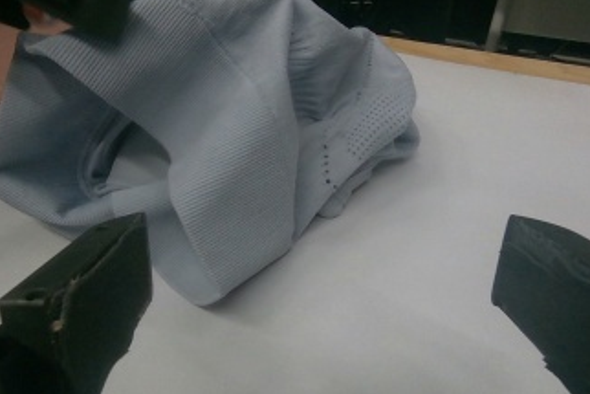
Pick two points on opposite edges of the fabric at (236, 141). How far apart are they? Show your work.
True span ≈ 17.3 cm
Opposite edges: (40, 36), (345, 200)
Apparent span = √((345 − 40)² + (200 − 36)²) = 346 px
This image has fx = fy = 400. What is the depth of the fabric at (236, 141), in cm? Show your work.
Depth = focal length × true span / apparent span = 400 × 17.3 / 346 = 20.0 cm
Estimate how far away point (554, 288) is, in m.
0.073
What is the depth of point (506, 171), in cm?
25.9
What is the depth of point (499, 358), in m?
0.167
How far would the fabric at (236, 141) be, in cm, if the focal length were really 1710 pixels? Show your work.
Depth = focal length × true span / apparent span = 1710 × 17.3 / 346 = 85.5 cm
